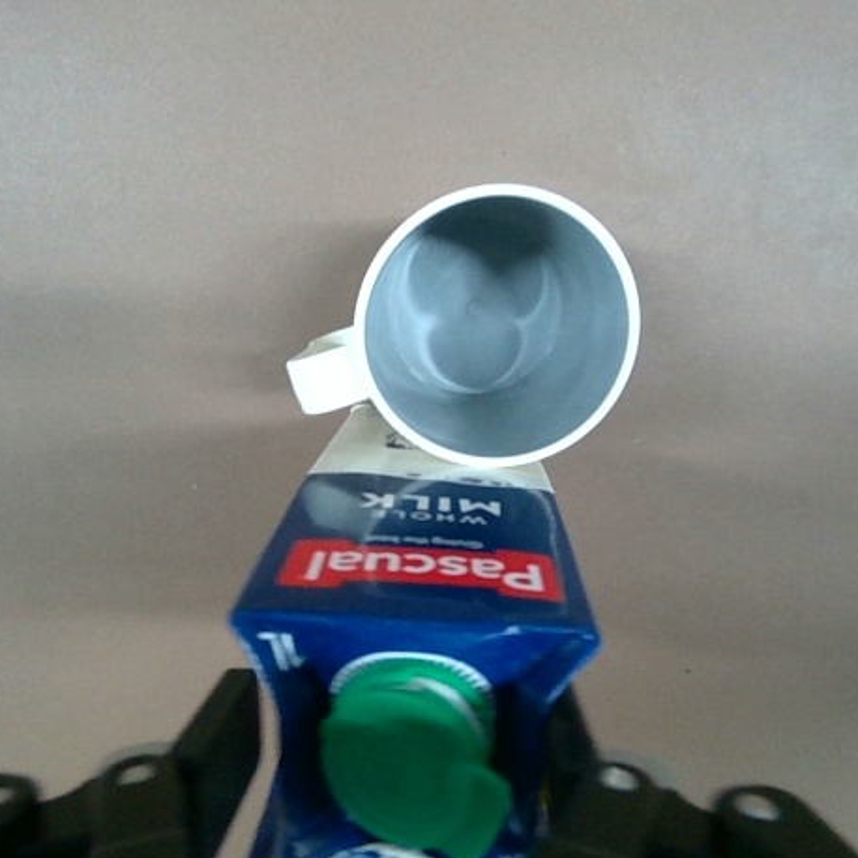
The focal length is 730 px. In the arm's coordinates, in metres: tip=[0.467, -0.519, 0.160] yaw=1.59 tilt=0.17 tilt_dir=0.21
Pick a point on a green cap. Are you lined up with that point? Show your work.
Green cap: pixel (405, 735)
Going straight down, the gripper lands at: (396, 732)
Gap right in the image ≈ 0.002 m
Gap up in the image ≈ 0.024 m
Image right, in the arm's axes = (cos(yaw), sin(yaw)) = (cos(1.59), sin(1.59)) = (-0.019, 1.000)
Image up, in the arm's axes = (-sin(yaw), cos(yaw)) = (-1.000, -0.019)
Move = gap right * image right + gap up * image up = 0.002 * (-0.019, 1.000) + 0.024 * (-1.000, -0.019) = (-0.024, 0.002) m
New position = tip + move = (0.467, -0.519) + (-0.024, 0.002) = (0.443, -0.517) m
Distance to move = sqrt((-0.024)^2 + 0.002^2) = 0.024 m
Lined up (within 0.02 m)? 0.024 >= 0.02, so no
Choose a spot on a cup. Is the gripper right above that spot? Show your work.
Cup: pixel (493, 338)
Going straight down, the gripper lands at: (396, 732)
Gap right in the image ≈ 0.037 m
Gap up in the image ≈ 0.074 m
Image right, in the arm's axes = (cos(yaw), sin(yaw)) = (cos(1.59), sin(1.59)) = (-0.019, 1.000)
Image up, in the arm's axes = (-sin(yaw), cos(yaw)) = (-1.000, -0.019)
Move = gap right * image right + gap up * image up = 0.037 * (-0.019, 1.000) + 0.074 * (-1.000, -0.019) = (-0.075, 0.036) m
New position = tip + move = (0.467, -0.519) + (-0.075, 0.036) = (0.392, -0.483) m
Distance to move = sqrt((-0.075)^2 + 0.036^2) = 0.083 m
Lined up (within 0.02 m)? 0.083 >= 0.02, so no
